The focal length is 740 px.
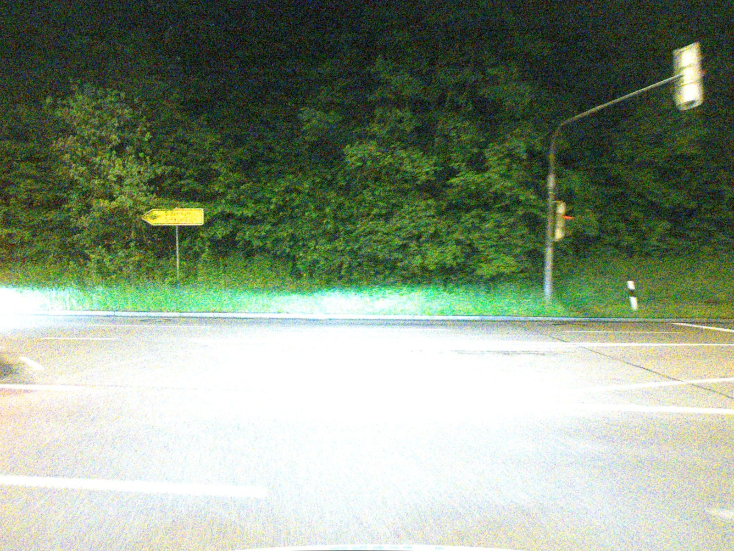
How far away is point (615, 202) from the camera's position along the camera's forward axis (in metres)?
27.0

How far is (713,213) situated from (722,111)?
3.75m

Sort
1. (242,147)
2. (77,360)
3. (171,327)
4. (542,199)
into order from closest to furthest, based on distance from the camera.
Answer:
1. (77,360)
2. (171,327)
3. (542,199)
4. (242,147)

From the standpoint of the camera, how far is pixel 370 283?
24.5m

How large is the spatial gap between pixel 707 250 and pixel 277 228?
52.0ft

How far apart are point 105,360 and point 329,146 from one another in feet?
53.0

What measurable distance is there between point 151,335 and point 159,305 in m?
6.34

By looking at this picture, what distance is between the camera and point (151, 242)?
25.6 meters

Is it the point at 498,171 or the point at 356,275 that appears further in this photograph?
the point at 356,275

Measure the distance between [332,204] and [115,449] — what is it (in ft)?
57.8

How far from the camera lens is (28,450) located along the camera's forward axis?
616cm

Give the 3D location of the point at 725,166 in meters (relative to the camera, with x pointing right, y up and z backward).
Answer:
(12.87, 3.70, -26.87)

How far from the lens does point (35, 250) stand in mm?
25685

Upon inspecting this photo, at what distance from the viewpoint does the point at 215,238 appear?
24879mm

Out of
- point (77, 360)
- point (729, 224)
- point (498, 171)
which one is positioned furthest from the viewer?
point (729, 224)

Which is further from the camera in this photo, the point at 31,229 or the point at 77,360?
the point at 31,229

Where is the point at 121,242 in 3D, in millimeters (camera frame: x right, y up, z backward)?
(-8394, 1073, -25167)

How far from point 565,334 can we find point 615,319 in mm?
5674

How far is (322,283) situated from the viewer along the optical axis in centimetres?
2490

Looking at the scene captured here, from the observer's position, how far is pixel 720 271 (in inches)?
1048

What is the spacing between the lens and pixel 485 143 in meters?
26.0

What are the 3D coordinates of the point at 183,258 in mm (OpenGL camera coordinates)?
(-6262, 546, -25185)
